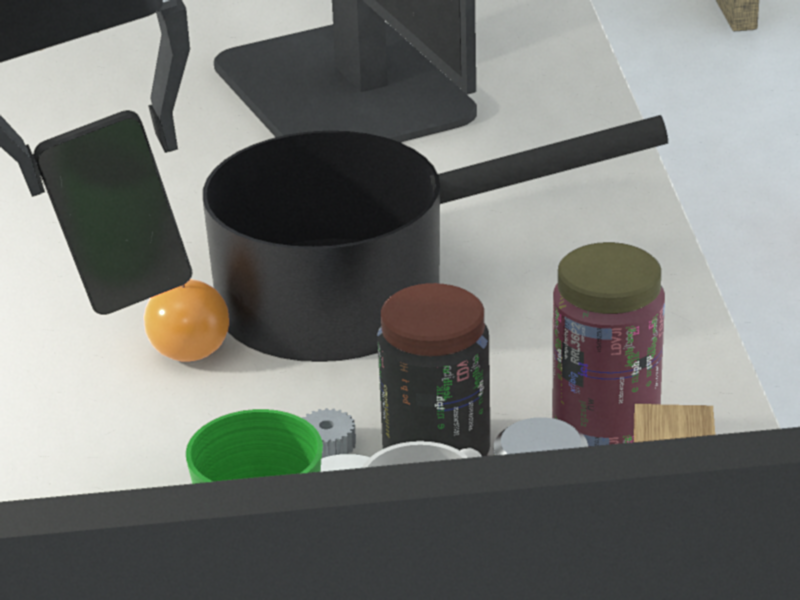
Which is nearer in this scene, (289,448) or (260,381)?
(289,448)

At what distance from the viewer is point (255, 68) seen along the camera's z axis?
1.904 metres

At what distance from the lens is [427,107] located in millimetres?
1832

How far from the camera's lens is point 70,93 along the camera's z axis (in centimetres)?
189.7

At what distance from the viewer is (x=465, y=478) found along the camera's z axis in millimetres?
737

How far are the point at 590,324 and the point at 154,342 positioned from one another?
34.6 centimetres

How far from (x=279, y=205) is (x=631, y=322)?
401 mm

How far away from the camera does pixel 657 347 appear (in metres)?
1.353

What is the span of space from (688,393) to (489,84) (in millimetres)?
485

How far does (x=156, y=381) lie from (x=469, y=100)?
454 millimetres

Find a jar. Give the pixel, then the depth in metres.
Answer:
[606,339], 1.331 metres

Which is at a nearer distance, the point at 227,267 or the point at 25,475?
the point at 25,475

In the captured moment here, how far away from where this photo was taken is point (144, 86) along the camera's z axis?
6.245 ft

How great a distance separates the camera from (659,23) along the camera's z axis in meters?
3.814

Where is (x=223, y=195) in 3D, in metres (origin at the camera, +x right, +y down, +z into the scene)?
(-0.129, -0.077, 1.594)

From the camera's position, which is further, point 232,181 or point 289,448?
point 232,181

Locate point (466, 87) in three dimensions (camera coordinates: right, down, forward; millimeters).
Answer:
(50, -159, 1626)

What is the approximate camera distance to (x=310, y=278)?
1.494 m
